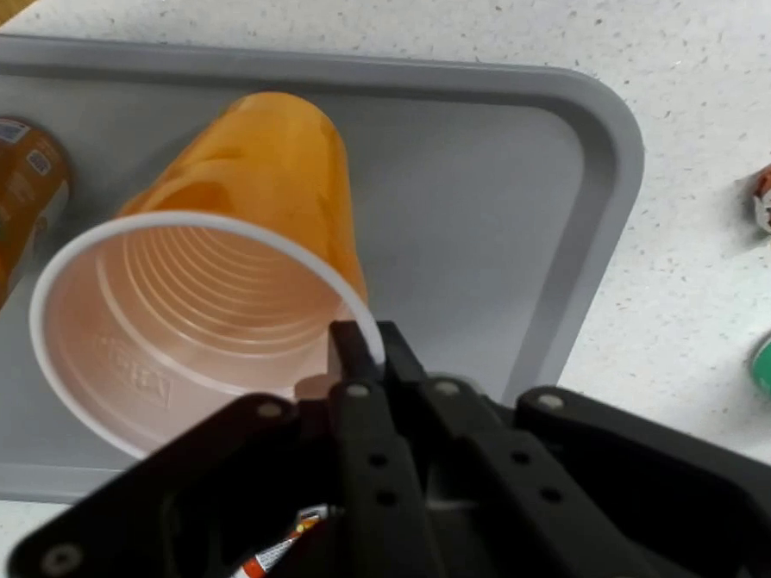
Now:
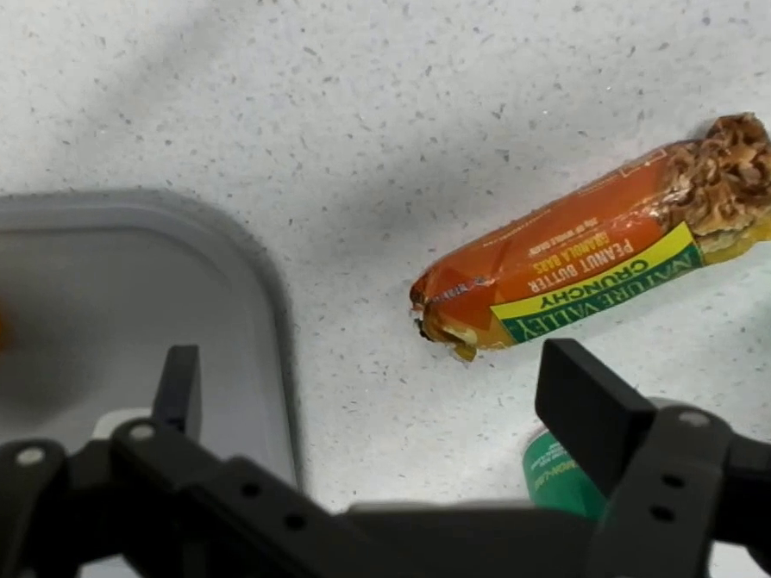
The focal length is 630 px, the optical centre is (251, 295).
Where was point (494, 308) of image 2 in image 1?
out of view
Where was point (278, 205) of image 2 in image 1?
[666, 96]
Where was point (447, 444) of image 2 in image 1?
[689, 342]
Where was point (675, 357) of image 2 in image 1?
out of view
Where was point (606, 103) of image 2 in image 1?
out of view
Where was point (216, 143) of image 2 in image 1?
[643, 28]
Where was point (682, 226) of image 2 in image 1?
out of view
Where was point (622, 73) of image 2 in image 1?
out of view
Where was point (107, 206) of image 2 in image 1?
[537, 73]
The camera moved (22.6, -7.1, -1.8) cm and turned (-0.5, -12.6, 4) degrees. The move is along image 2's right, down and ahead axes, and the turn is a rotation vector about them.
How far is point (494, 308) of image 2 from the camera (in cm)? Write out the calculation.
In image 1: out of view, so can't triangulate
Depth by eye ≈ 23.4 cm
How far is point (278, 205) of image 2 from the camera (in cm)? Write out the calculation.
In image 1: (666, 96)
Lens distortion: small
With the camera's turn undone = (666, 96) rotated by (0.5, 12.6, -4) degrees = (885, 10)
Shift in x = 885 - 278 = 607 px
Pixels from centre = 885 - 251 = 634 px
Depth = (focal length * move right - pixels from centre * move ahead) / shift = (630 * 22.6 - 634 * (-1.8)) / 607 = (14238 - (-1141.2)) / 607 = 15379.2 / 607 = 25.3 cm
